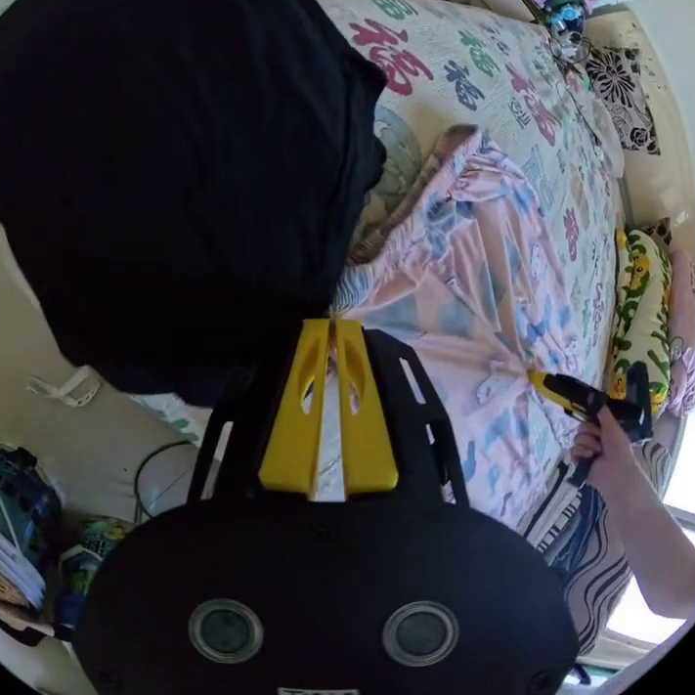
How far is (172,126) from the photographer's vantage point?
7.2 centimetres

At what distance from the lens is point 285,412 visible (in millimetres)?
79

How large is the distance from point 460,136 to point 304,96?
0.242m

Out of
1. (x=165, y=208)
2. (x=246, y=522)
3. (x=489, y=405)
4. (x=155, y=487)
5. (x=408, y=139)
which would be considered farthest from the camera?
(x=155, y=487)

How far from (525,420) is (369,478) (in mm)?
502

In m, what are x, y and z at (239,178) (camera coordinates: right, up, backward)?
(-0.047, 0.074, -0.100)

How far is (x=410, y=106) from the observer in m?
0.219

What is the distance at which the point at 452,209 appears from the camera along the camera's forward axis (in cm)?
24.8

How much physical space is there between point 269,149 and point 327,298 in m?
0.089

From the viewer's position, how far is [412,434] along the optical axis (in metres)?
0.076

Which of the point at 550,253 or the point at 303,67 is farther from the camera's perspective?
the point at 550,253

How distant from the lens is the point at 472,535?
5.0cm

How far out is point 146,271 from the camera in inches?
3.60

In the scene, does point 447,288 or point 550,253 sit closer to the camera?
point 447,288

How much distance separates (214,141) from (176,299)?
0.071 meters

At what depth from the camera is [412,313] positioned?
260 mm

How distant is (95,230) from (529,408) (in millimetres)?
589

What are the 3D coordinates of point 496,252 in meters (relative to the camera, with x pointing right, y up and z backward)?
(0.191, 0.115, -0.307)

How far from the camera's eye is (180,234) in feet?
0.306

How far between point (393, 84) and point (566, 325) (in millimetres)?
572

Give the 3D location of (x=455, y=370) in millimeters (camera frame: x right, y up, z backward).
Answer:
(126, -29, -310)

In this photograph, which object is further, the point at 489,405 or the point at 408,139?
the point at 489,405

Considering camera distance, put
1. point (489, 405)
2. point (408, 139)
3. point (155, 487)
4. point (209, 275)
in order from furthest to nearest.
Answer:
point (155, 487)
point (489, 405)
point (408, 139)
point (209, 275)
